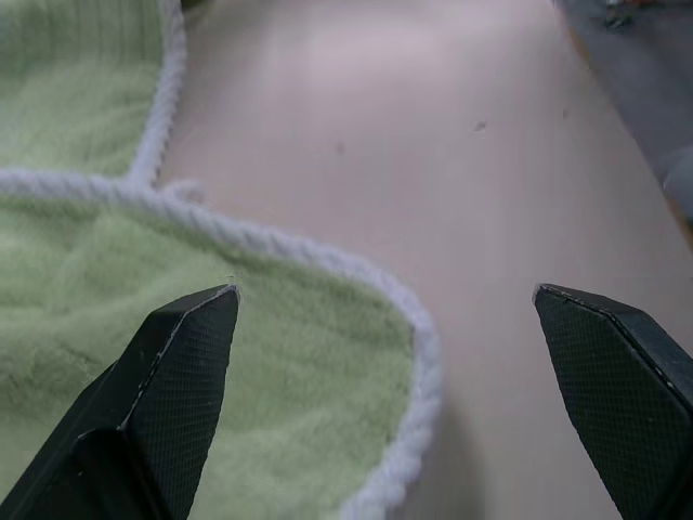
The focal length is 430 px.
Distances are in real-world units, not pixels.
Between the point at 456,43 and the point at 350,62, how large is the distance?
0.055 metres

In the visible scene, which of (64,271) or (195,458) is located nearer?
(195,458)

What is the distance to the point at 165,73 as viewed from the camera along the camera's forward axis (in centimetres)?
21.3

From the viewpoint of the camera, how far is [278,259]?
147mm

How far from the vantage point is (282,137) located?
0.184 metres

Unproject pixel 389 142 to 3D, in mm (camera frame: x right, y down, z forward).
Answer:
(18, -50, 178)

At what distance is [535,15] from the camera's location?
0.226m

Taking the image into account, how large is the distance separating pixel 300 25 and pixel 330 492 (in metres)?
0.228

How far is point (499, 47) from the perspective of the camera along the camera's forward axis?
0.212 metres

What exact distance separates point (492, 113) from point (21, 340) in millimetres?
191

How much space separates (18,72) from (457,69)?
0.229 meters

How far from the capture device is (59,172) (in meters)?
0.178

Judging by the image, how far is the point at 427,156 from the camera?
172 millimetres

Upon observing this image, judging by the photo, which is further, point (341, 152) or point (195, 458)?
point (341, 152)

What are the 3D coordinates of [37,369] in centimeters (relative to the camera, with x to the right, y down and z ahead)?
(-8.6, 3.0, 11.8)

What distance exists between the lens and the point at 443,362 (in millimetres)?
123

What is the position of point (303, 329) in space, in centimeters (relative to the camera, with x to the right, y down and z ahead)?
(-1.3, 2.1, 13.2)

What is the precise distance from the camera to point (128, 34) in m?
0.229

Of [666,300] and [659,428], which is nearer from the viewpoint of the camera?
[659,428]

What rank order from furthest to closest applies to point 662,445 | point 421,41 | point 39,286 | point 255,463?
point 421,41
point 39,286
point 255,463
point 662,445

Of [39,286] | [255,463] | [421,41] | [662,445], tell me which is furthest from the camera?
[421,41]

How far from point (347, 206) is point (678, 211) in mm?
119

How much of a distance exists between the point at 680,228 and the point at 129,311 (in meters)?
0.186
